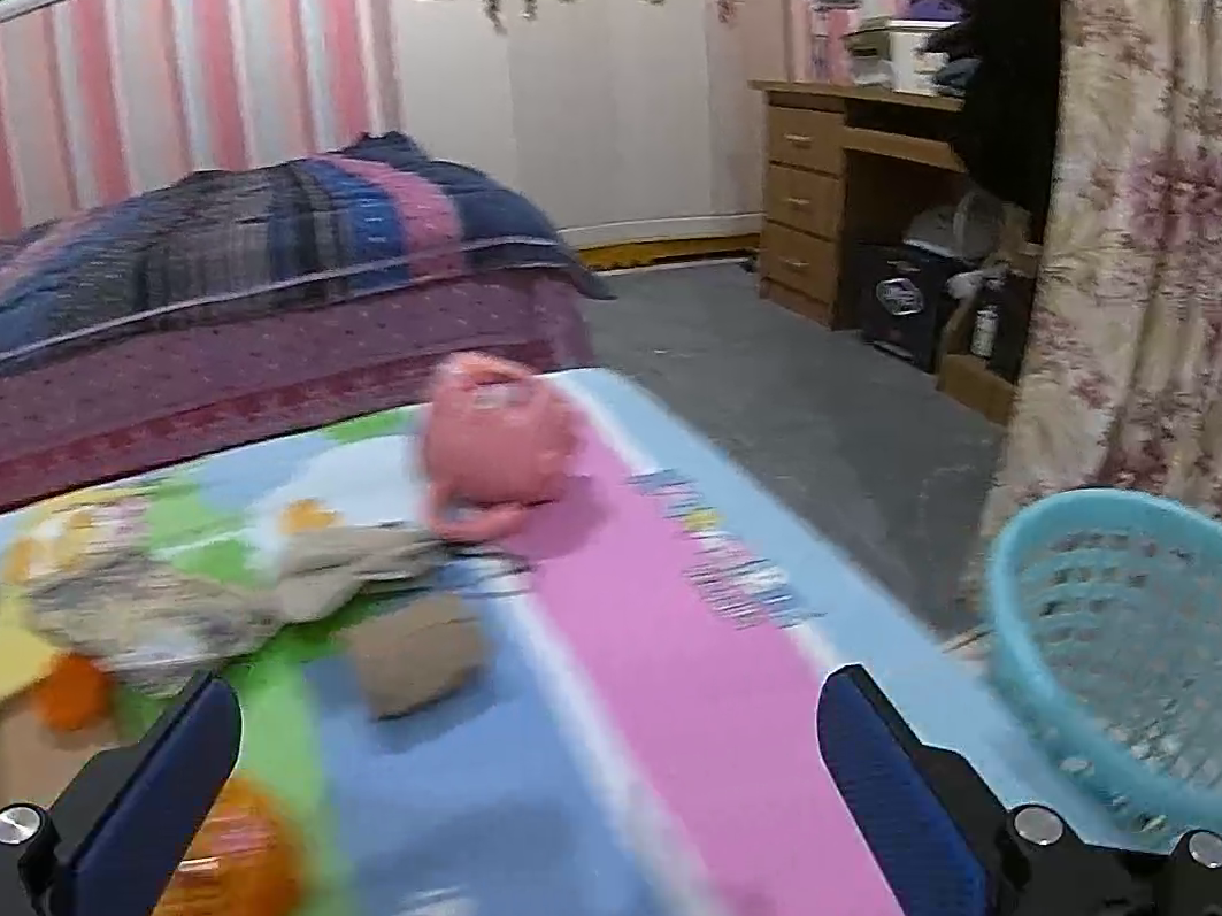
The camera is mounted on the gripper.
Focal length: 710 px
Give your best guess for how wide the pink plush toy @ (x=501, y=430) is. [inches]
3.0 in.

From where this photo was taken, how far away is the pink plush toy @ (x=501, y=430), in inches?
14.0 in.

